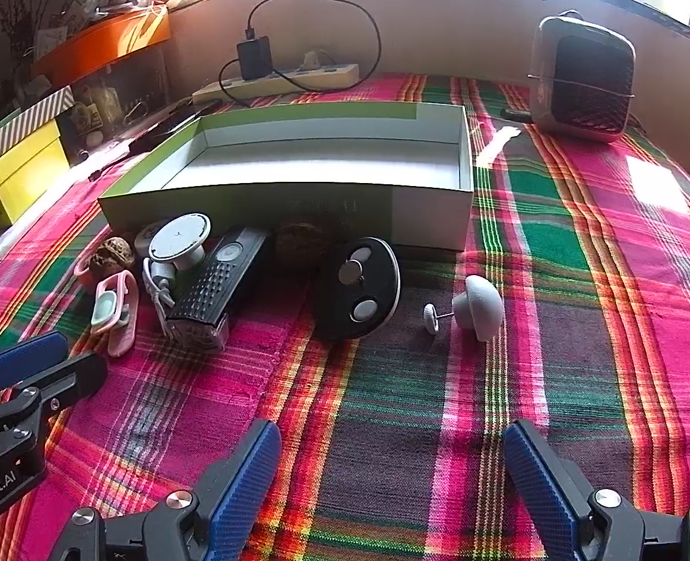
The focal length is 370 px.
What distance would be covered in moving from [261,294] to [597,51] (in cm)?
36.6

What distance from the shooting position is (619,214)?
0.668 ft

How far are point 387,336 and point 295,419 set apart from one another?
5.0cm

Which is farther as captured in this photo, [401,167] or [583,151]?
[583,151]

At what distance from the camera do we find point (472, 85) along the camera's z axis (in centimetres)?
46.9

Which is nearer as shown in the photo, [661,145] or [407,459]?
[407,459]

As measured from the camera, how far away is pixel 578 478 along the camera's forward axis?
0.07 m

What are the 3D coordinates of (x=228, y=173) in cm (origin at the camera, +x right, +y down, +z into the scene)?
(-9.4, -8.8, 27.7)

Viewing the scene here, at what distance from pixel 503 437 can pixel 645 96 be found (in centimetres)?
65.0

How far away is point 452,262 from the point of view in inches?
6.83

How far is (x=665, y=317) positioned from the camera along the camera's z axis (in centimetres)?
13.5

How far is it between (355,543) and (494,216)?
0.610 feet

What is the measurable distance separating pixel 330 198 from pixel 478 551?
161mm

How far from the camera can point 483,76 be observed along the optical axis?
0.50m

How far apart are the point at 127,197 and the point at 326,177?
13.7cm

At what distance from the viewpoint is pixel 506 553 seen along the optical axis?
3.11 inches

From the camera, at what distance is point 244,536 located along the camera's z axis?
0.07m

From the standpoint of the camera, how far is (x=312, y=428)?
12.0 cm

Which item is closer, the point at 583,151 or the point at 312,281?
the point at 312,281

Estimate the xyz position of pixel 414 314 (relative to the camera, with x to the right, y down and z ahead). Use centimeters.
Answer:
(2.9, 1.4, 15.4)

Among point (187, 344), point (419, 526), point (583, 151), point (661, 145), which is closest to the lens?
point (419, 526)

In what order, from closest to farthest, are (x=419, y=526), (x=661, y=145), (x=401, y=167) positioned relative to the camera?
1. (x=419, y=526)
2. (x=401, y=167)
3. (x=661, y=145)

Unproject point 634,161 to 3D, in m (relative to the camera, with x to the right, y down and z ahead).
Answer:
(0.297, -0.141, 0.283)
